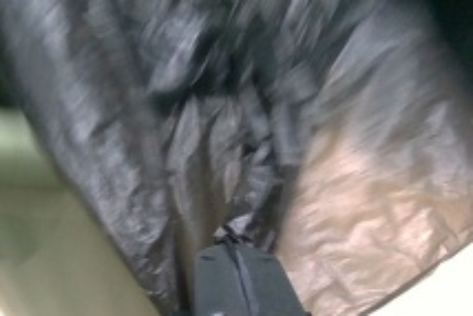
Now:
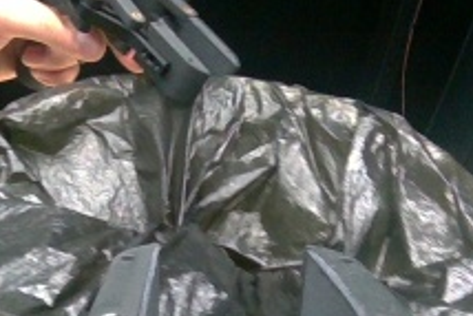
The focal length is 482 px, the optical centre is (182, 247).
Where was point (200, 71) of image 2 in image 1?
out of view
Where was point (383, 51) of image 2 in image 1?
out of view
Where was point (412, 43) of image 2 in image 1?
out of view
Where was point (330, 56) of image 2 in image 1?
out of view
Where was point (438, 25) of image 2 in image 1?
out of view
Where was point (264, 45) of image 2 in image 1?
out of view
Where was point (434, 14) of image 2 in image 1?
out of view
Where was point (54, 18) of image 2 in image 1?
out of view
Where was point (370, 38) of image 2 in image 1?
out of view
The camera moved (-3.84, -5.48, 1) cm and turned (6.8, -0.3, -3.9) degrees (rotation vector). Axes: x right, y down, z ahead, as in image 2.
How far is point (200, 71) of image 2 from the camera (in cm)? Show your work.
Match in image 1: out of view, so can't triangulate
Estimated depth ≈ 23.7 cm
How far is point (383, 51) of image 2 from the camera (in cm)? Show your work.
Match in image 1: out of view, so can't triangulate
Estimated depth ≈ 148.6 cm
